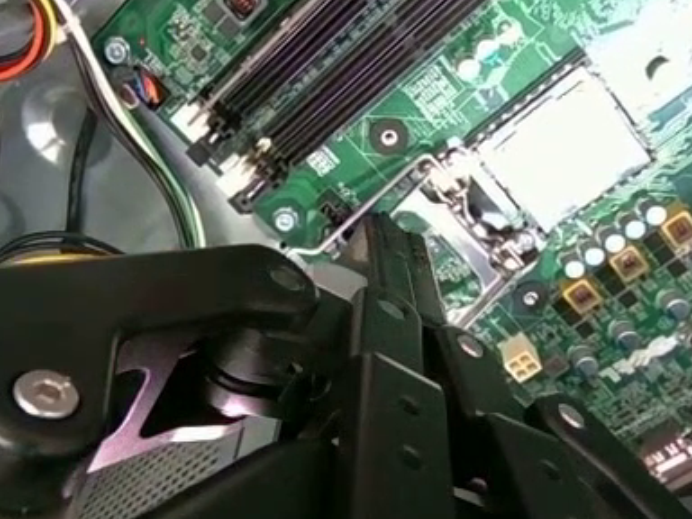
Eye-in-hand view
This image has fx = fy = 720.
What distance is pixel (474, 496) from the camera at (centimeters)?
9.5 cm
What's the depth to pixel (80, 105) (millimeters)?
234 mm
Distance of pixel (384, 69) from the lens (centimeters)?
21.2 cm
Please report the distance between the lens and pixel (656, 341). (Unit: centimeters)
25.4 cm
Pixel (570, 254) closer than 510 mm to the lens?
yes
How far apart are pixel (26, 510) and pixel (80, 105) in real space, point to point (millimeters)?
187 mm
